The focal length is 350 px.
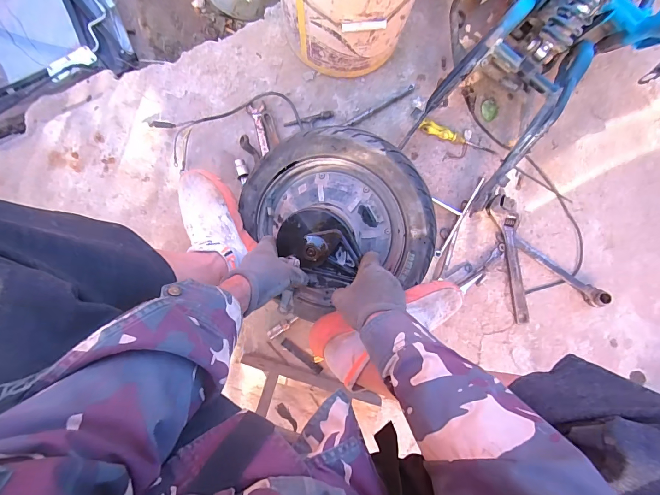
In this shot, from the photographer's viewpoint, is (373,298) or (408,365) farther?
(373,298)

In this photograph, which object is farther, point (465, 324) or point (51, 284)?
point (465, 324)

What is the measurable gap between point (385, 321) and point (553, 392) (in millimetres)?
200

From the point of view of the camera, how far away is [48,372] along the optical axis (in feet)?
0.869

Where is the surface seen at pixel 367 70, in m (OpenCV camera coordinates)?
(0.082, -0.391, 0.778)

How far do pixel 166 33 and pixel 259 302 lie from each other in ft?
2.852

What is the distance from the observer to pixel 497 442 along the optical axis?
1.002 feet

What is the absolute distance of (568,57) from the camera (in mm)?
731

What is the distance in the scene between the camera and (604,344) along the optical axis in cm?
81.2

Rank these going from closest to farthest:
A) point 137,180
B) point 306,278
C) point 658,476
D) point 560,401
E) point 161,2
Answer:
point 658,476 < point 560,401 < point 306,278 < point 137,180 < point 161,2

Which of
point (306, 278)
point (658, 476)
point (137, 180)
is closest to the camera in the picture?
point (658, 476)

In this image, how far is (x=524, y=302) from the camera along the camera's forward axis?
0.790 m

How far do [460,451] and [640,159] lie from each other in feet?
3.026

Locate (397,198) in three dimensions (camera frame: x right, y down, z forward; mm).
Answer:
(110, -80, 575)

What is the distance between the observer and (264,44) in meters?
0.791

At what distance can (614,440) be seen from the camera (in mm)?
313

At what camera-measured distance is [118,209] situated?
741 mm

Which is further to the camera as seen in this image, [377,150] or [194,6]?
[194,6]

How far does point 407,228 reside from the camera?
584 mm

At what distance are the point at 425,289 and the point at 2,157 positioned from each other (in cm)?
90.2

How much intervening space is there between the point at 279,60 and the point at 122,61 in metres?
0.440

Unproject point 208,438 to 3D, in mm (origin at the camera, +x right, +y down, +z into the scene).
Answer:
(-112, 175, 323)

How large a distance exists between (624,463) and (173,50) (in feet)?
3.825
